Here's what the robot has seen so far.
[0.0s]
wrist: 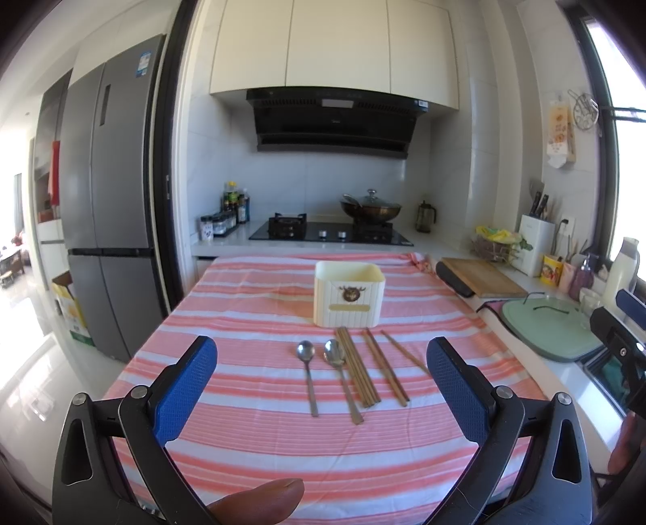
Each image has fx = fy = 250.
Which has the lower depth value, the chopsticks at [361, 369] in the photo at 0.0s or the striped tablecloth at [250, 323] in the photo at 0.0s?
chopsticks
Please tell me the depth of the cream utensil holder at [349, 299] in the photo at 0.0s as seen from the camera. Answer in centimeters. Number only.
55.2
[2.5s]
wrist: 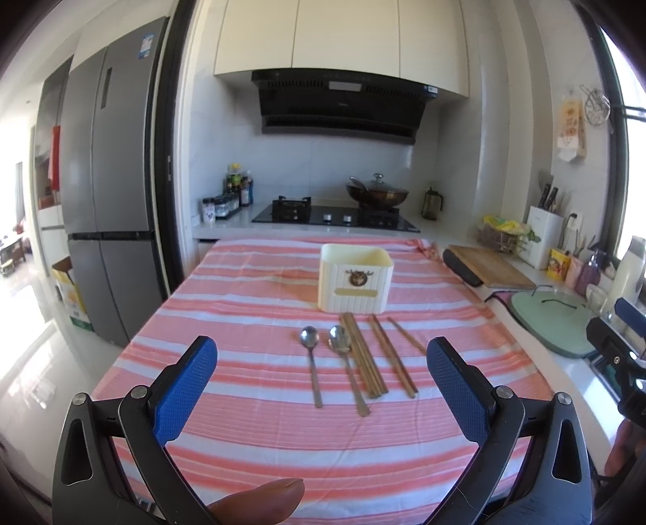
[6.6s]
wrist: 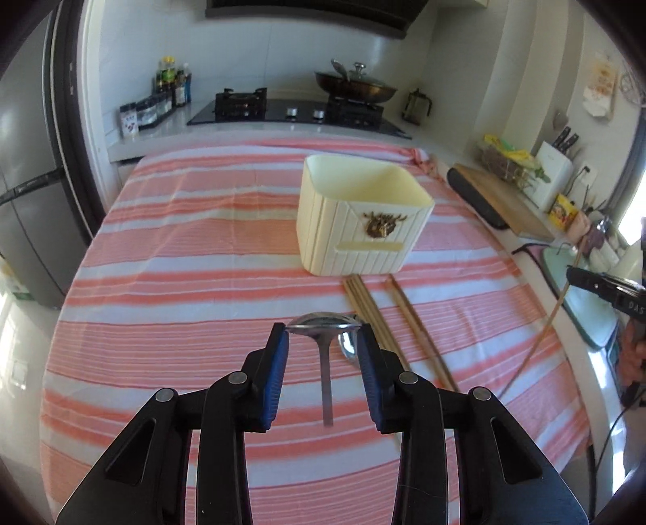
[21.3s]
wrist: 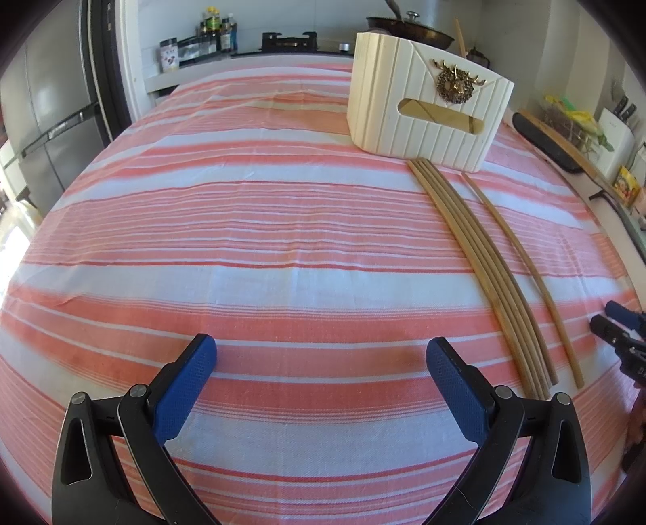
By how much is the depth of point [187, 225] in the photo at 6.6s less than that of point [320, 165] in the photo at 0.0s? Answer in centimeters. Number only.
104.6
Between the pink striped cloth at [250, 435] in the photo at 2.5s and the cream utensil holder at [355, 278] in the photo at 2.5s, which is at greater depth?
cream utensil holder
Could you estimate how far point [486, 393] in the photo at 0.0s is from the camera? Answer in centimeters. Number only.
6.3
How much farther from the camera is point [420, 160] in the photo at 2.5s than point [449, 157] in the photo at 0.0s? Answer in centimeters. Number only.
22.4
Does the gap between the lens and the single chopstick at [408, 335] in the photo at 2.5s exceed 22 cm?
yes
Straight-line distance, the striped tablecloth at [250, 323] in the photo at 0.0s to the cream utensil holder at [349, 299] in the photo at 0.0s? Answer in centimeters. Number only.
24.3
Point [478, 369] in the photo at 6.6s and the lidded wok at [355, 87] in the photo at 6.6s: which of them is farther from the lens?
lidded wok at [355, 87] in the photo at 6.6s
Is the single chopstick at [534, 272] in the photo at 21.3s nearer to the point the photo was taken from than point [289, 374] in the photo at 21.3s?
no
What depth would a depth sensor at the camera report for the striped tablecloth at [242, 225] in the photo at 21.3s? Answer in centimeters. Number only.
15.5
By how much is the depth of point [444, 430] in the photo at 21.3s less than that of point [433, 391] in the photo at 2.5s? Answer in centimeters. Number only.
26.3
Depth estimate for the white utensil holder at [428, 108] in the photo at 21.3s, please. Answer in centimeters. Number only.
18.1
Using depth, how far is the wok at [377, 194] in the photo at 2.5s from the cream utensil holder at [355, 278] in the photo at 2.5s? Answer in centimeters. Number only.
67.2
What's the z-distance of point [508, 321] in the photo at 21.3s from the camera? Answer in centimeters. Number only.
12.0
